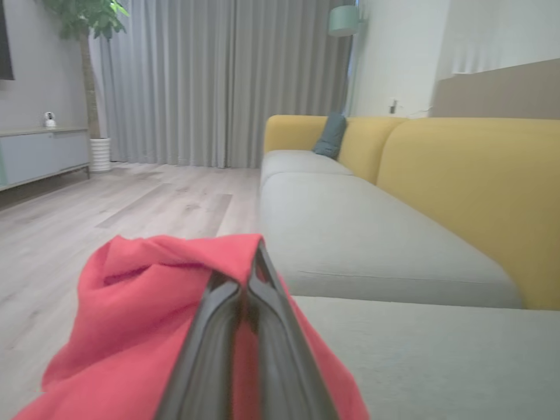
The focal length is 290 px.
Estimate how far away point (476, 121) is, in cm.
92.4
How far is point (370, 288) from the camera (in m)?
0.601
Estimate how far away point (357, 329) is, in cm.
38.6
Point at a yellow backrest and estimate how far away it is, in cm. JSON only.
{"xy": [507, 178], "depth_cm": 71.0}
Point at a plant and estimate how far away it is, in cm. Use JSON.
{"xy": [87, 15], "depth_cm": 262.0}
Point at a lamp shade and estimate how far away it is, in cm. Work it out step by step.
Pixel: (343, 15)
Edges: (329, 21), (359, 21)
Apparent span = 359 - 329 = 30 px
Actual span ≈ 27.8 cm
Distance = focal length · actual span / apparent span = 290 · 27.8 / 30 = 268.7 cm
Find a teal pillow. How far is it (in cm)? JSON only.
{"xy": [331, 139], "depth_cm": 232.4}
